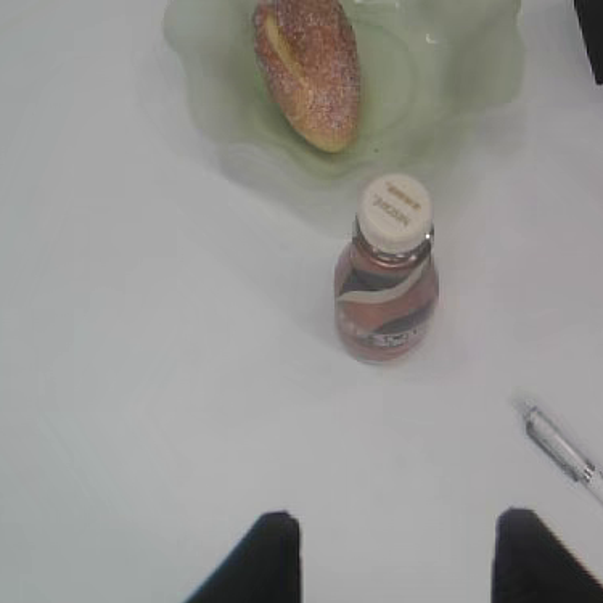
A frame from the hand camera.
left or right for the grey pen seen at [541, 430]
right
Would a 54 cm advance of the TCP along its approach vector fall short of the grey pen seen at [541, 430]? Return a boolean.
false
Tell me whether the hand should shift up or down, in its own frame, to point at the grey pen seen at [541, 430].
down
